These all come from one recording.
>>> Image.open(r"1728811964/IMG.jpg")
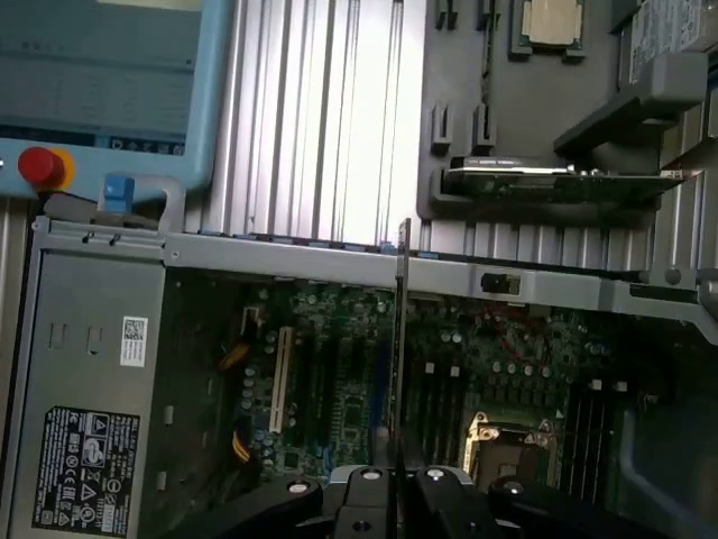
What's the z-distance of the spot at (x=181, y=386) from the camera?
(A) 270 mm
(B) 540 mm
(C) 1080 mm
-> A
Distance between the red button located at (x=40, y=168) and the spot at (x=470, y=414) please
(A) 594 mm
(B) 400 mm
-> B
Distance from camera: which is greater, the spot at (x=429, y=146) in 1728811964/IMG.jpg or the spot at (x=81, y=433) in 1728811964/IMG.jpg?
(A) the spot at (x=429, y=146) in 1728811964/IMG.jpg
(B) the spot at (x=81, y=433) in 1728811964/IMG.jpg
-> A
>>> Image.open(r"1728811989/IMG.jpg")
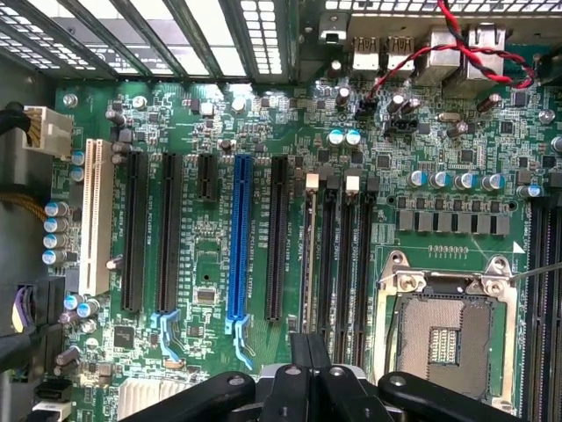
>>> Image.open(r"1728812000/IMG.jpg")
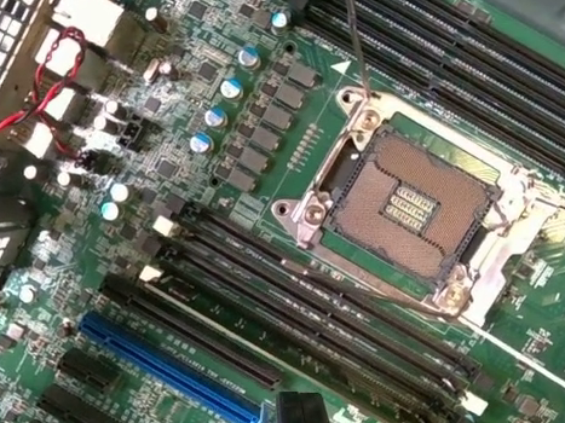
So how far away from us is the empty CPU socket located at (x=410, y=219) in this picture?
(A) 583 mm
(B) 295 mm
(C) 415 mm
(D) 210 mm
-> D
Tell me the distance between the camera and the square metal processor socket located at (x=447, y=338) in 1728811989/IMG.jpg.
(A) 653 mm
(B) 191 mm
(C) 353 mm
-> B
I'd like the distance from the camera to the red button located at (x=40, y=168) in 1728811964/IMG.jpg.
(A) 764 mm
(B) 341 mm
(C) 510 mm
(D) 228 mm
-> B
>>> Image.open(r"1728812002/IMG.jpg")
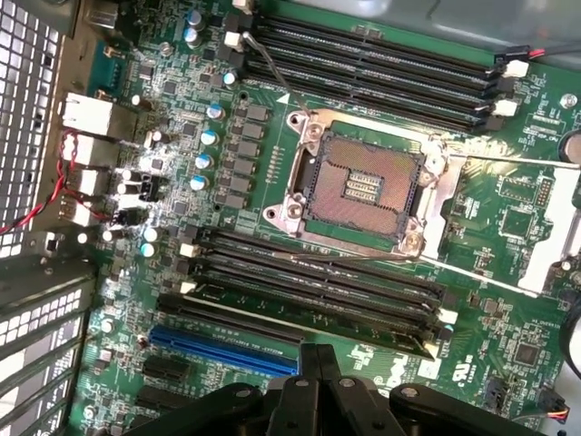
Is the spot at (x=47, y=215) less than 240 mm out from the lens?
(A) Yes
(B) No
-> A
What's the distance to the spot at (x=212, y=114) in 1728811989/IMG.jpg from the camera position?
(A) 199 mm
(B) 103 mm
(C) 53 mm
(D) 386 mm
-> A
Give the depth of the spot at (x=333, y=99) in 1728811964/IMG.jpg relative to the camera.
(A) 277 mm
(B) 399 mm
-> B
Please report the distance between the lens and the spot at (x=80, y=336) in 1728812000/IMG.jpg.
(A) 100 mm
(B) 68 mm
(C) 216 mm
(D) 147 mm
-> C
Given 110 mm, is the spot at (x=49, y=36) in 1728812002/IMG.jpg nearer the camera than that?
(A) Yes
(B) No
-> B
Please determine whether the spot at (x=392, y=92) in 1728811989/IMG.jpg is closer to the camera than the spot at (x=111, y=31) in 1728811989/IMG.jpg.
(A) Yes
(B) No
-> B
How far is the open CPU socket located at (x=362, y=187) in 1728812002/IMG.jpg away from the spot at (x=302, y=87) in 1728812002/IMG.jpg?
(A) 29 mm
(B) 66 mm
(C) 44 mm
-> B
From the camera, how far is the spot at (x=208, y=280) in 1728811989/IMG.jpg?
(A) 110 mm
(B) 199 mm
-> B
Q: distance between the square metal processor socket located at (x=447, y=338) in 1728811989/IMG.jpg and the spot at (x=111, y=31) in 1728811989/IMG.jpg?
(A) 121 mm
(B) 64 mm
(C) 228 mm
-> C
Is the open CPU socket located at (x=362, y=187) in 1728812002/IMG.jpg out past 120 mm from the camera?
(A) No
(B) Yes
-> B
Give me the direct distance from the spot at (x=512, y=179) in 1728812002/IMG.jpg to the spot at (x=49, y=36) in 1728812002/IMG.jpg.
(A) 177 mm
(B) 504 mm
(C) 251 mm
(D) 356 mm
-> C
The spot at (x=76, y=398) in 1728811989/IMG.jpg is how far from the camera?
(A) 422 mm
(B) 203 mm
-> B
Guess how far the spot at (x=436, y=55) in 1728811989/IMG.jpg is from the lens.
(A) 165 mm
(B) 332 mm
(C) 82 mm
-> A
